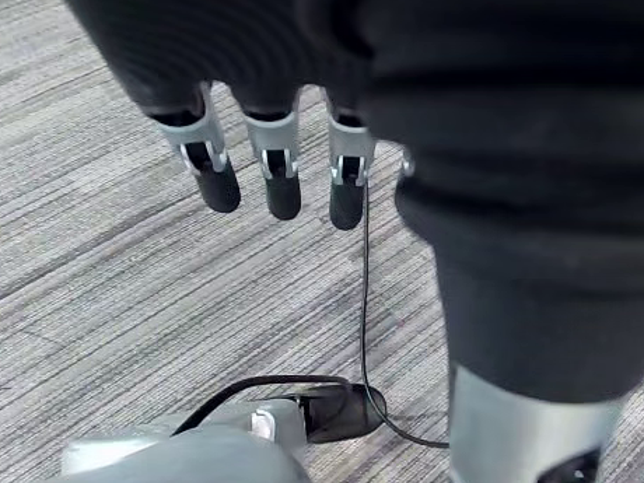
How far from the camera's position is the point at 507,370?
0.07m

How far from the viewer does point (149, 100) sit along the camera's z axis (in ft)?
0.38

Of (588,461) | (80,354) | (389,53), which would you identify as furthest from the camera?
(80,354)

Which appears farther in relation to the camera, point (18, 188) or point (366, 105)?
point (18, 188)

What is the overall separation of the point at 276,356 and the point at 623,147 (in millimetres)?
513

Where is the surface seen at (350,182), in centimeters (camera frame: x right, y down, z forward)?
(1.4, -2.8, 20.8)

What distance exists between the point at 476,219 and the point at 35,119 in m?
0.71

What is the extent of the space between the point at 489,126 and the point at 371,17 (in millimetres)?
20

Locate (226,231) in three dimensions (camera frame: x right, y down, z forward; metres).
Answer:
(-0.130, -0.011, 0.591)

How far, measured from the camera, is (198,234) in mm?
585

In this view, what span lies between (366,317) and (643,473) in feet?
1.32

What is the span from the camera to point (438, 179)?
0.220 feet

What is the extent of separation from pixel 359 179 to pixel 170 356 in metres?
0.41

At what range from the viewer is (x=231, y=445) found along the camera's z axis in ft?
0.64

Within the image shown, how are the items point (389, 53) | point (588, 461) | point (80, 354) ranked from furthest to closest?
point (80, 354) > point (588, 461) > point (389, 53)

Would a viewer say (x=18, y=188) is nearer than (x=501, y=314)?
No

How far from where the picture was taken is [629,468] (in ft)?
1.58

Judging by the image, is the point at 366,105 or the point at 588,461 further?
the point at 588,461

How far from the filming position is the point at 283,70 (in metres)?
0.08

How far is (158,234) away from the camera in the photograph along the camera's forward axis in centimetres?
57.9

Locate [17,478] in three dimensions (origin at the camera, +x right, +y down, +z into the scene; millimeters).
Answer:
(-335, 261, 459)

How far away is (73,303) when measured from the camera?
1.780ft
